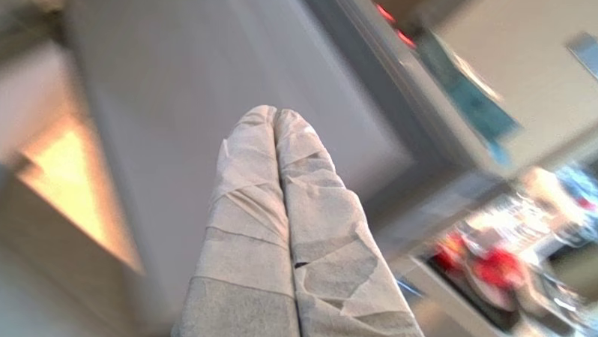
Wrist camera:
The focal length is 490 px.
**Question:** what is distance of point x=19, y=107 to the camera
Use feet. Format: JSON
**Answer:** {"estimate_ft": 2.4}

**Question:** How much is the distance from point x=19, y=107 to point x=31, y=0? Use feet. Format: JSON
**Answer:** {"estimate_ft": 0.6}

**Question:** Depth of point x=34, y=221 from the viewer? Use feet. Format: JSON
**Answer:** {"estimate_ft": 4.1}

**Question:** Depth of point x=31, y=0 from the viewer? Use feet. Format: JSON
**Answer:** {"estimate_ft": 2.2}

**Question:** Work out how far point x=61, y=301 is from the camera's viewpoint. Use feet. Format: JSON
**Answer:** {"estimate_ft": 4.1}

